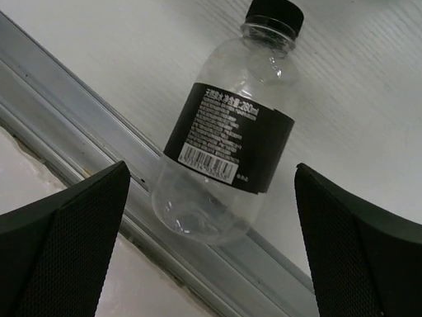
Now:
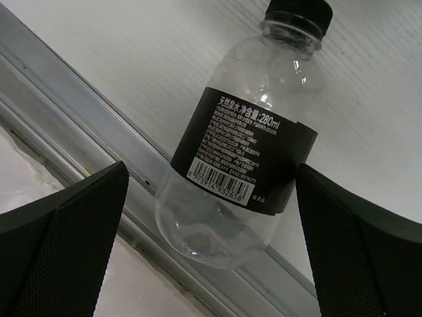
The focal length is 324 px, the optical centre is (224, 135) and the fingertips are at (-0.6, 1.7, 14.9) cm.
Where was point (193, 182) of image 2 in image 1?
[183, 164]
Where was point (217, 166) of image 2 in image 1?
[205, 149]
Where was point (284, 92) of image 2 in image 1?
[262, 83]
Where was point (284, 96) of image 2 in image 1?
[262, 87]
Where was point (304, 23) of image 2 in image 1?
[279, 25]
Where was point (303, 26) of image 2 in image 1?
[278, 28]
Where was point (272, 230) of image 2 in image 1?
[256, 209]
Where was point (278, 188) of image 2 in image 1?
[260, 168]
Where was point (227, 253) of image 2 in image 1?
[216, 229]
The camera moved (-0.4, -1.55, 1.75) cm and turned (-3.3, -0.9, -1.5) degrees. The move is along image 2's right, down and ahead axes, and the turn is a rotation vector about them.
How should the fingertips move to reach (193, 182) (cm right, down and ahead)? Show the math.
Match in image 1: (183, 164)
Lens distortion: small
With the camera's turn undone = (183, 164) rotated by (3.3, 0.9, 1.5) degrees = (188, 144)
Disparity in y = 144 - 182 = -38 px
Pixels from centre = 144 - 135 = 9 px
Depth = (focal length · move down - pixels from centre · move ahead) / disparity = (324 · (-1.55) - 9 · 1.75) / (-38) = (-502.2 - 15.75) / (-38) = -517.95 / (-38) = 13.6 cm
Right of the camera = (x - centre x) · depth / focal length = (193 - 224) · 13.6 / 324 = -1.3 cm
Down from the camera = (y - centre y) · depth / focal length = (182 - 135) · 13.6 / 324 = 2.0 cm
Offset = (right, down, depth) - fingertips = (-1.3, 2.0, 13.6) - (-0.6, 1.7, 14.9) = (-0.7, 0.3, -1.3) cm
Between the fingers? yes
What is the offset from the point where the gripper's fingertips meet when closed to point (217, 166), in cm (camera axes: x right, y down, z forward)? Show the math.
Match in image 1: (205, 149)
Lens distortion: small
With the camera's turn undone = (205, 149) rotated by (3.3, 0.9, 1.5) degrees = (210, 130)
Disparity in y = 130 - 166 = -36 px
Pixels from centre = 130 - 135 = -5 px
Depth = (focal length · move down - pixels from centre · move ahead) / disparity = (324 · (-1.55) - (-5) · 1.75) / (-36) = (-502.2 - (-8.75)) / (-36) = -493.45 / (-36) = 13.7 cm
Right of the camera = (x - centre x) · depth / focal length = (217 - 224) · 13.7 / 324 = -0.3 cm
Down from the camera = (y - centre y) · depth / focal length = (166 - 135) · 13.7 / 324 = 1.3 cm
Offset = (right, down, depth) - fingertips = (-0.3, 1.3, 13.7) - (-0.6, 1.7, 14.9) = (0.3, -0.4, -1.2) cm
Between the fingers? maybe
